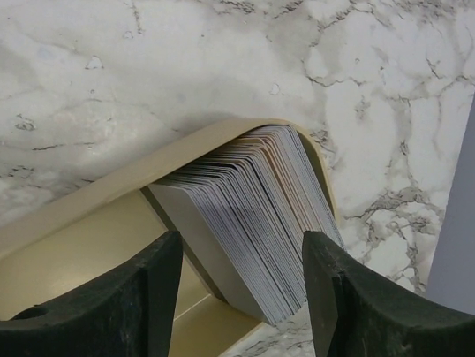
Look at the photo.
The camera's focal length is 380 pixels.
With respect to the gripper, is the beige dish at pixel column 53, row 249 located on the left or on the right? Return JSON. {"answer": "left"}
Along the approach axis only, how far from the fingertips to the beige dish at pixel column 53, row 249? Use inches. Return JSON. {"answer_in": 0.5}
